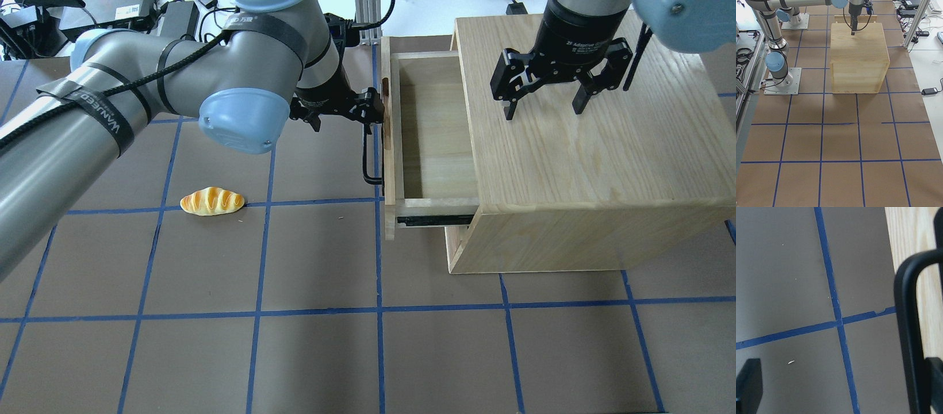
To center the handle located at [906, 352] on the tool axis, the gripper moves 33 millimeters to the right and 15 millimeters up.
